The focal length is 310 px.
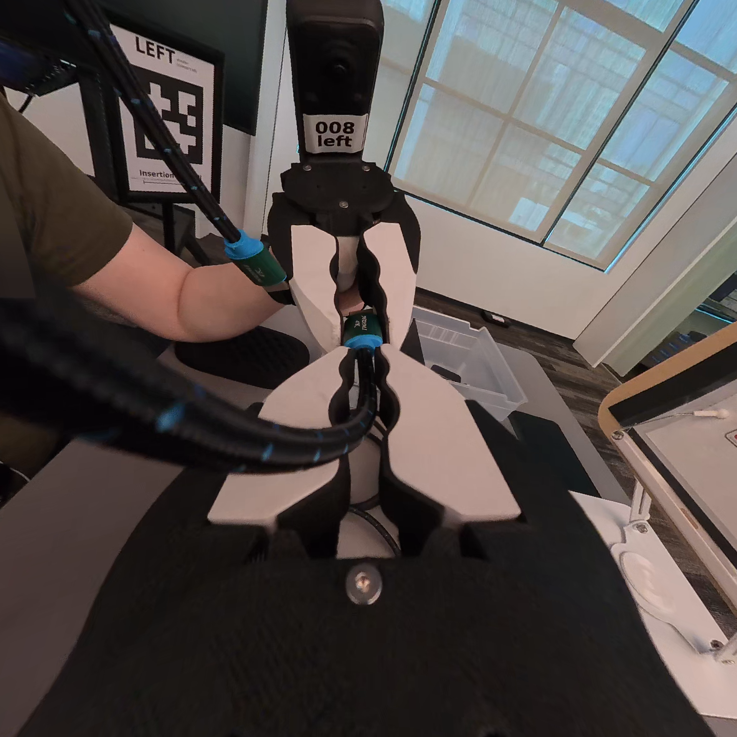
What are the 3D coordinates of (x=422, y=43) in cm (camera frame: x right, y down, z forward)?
(37.0, -221.4, 210.7)

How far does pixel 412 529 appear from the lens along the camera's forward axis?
0.240 ft

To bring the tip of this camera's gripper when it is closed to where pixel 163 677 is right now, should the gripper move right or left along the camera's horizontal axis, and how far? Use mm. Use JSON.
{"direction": "left", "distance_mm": 26}

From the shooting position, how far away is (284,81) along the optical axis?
2160 mm

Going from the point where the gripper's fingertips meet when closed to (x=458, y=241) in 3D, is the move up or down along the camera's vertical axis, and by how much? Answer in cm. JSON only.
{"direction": "up", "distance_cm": 113.9}

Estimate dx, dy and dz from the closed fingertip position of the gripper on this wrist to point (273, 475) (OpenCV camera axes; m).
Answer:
(-0.021, 0.032, -0.072)

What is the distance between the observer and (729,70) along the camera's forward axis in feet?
7.03

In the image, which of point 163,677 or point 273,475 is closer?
point 163,677

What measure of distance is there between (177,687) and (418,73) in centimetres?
305.8

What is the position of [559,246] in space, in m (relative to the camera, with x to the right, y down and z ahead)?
(1.764, -1.126, 2.856)

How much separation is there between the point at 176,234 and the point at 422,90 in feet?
6.80

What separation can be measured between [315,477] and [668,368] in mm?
497

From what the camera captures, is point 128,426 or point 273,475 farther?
point 273,475

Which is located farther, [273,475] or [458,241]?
[458,241]

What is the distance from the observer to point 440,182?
258.2 cm

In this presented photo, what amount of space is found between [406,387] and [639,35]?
3464 millimetres

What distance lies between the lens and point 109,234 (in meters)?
0.34

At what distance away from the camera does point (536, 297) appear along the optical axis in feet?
10.06

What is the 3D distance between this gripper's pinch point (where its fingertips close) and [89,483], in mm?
312

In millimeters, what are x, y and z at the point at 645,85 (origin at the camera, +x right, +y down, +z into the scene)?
(1971, -2015, 2201)

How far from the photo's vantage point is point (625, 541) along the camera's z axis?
1.394ft

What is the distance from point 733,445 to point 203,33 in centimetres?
163.2

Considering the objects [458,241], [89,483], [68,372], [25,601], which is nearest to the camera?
[68,372]

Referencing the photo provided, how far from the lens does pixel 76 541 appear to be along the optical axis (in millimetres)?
251

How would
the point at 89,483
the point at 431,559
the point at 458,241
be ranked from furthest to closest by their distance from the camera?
the point at 458,241 → the point at 89,483 → the point at 431,559

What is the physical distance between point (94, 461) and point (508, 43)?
315.9 centimetres

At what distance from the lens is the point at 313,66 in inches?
6.00
